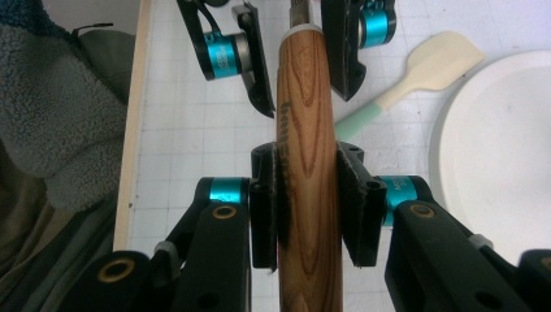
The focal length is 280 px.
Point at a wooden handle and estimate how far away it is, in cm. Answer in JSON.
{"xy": [311, 265], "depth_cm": 7.1}
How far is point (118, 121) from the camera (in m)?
0.24
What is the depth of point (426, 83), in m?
0.22
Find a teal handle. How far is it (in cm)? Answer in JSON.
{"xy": [351, 125], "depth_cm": 20.8}
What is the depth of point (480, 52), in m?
0.23
